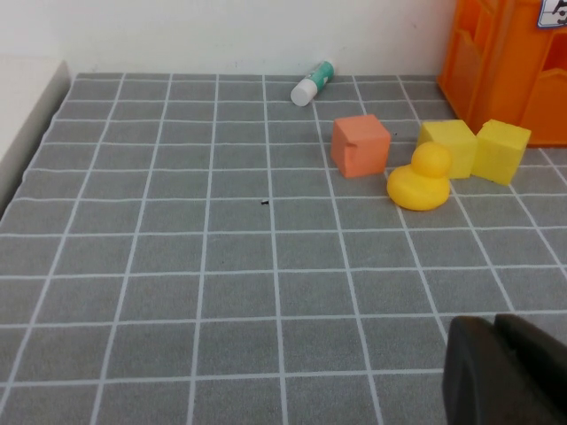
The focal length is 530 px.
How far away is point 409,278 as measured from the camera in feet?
1.161

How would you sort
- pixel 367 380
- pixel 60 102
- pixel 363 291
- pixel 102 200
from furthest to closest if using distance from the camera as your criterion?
pixel 60 102, pixel 102 200, pixel 363 291, pixel 367 380

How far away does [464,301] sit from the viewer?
0.340 meters

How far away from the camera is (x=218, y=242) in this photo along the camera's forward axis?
0.379 m

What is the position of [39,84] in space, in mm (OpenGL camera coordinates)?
(-241, 128, -526)

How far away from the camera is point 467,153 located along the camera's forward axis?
1.397 ft

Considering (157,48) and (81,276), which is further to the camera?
(157,48)

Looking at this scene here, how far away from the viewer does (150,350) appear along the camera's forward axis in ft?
1.011

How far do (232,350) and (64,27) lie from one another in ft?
1.354

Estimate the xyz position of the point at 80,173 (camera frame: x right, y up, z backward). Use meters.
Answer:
(-0.169, 0.034, -0.440)

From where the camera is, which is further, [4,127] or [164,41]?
[164,41]

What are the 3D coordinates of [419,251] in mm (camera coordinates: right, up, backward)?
(95, -26, -373)

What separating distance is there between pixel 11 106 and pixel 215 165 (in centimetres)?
20.4

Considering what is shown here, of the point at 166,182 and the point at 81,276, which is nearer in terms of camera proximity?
the point at 81,276

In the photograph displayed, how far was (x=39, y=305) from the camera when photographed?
332 mm

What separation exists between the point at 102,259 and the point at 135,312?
5.5 cm

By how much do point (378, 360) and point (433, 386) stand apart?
3.2 cm

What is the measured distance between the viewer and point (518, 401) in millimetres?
80

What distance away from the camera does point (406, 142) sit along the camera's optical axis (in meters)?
0.485

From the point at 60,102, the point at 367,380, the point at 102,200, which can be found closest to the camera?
the point at 367,380

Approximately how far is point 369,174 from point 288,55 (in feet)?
0.670

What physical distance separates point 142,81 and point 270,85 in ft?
0.448

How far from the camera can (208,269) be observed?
0.358 metres
